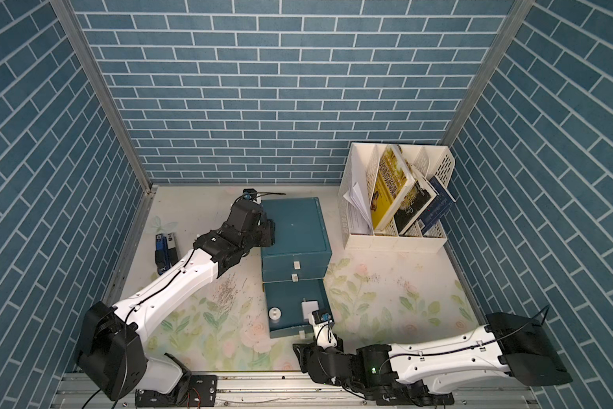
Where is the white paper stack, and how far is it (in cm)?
(353, 194), 85.4 cm
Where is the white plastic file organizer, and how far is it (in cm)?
(393, 197), 94.5 cm
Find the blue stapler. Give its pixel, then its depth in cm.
(161, 243), 102.0 cm
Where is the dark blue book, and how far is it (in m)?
(444, 199), 0.975 m
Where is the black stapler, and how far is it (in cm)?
(170, 236), 102.7 cm
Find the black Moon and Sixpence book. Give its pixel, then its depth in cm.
(416, 202), 97.5 cm
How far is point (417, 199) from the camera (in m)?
0.97
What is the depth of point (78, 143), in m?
0.83
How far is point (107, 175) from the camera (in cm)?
98.4
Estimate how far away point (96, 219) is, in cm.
92.1
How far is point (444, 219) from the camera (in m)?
1.13
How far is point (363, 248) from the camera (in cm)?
102.0
